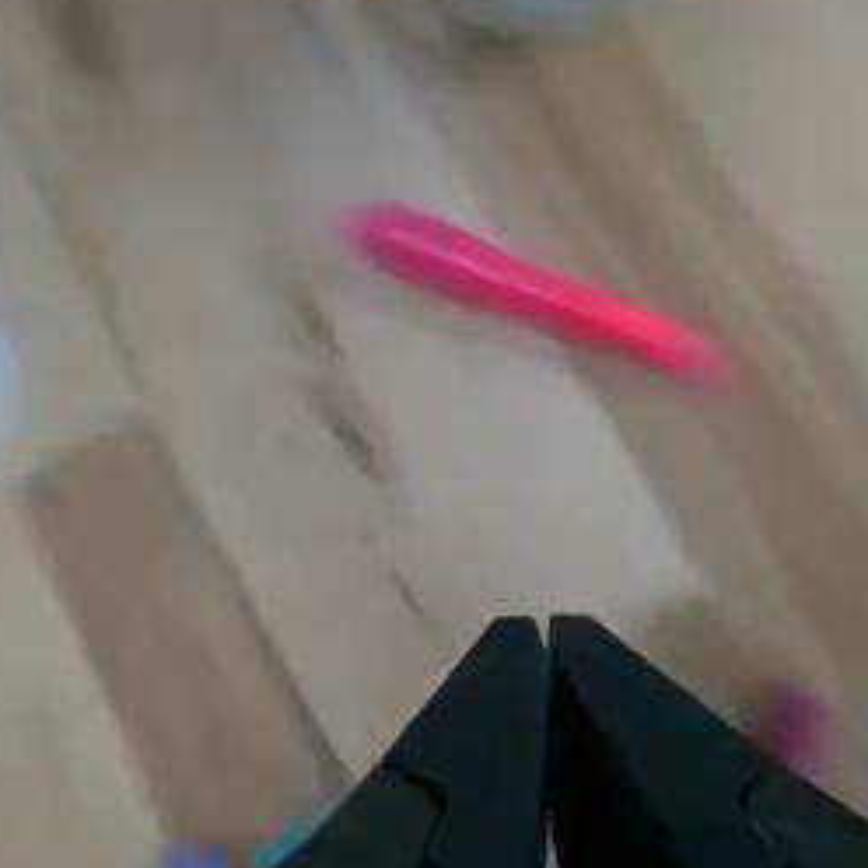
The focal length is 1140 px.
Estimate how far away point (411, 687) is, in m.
0.251
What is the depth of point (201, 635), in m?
0.263
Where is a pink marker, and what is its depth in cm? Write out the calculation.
Location: (418, 250)
Opposite edges: (351, 220), (724, 370)
Size in pixels = √((724 - 351)² + (370 - 220)²) = 402 px
True size ≈ 9.3 cm
Distance = focal length · true size / size in pixels = 1140 · 9.3 / 402 = 26.4 cm
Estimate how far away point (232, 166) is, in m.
0.284
